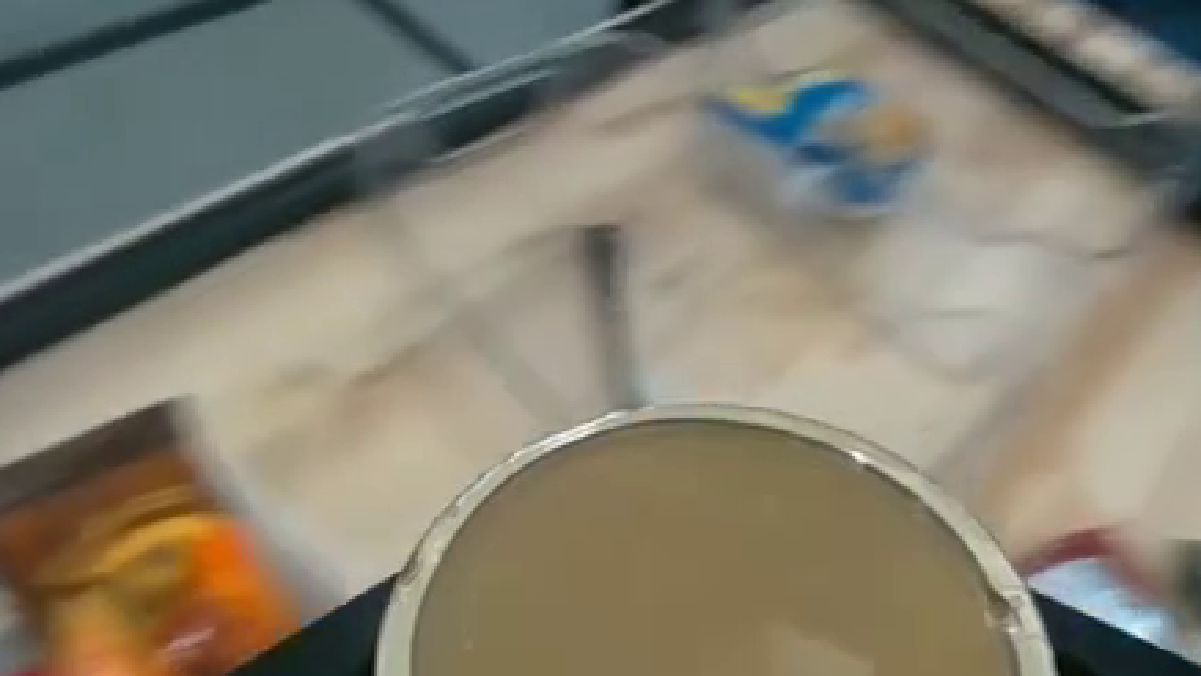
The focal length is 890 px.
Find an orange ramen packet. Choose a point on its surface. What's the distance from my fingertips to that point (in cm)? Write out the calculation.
Where the fingertips would meet: at (698, 604), depth ≈ 11.0 cm
Orange ramen packet: at (149, 594), depth ≈ 25.6 cm
Ahead = object depth - fingertip depth = 25.6 - 11.0 = 14.6 cm
Right of the fingertips ≈ -14.5 cm
Down from the fingertips ≈ 2.3 cm
Total distance = √(ahead² + right² + down²) = √(14.6² + (-14.5)² + 2.3²) = 20.7 cm
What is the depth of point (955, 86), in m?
0.666
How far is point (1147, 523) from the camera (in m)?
0.455
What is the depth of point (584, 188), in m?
0.522
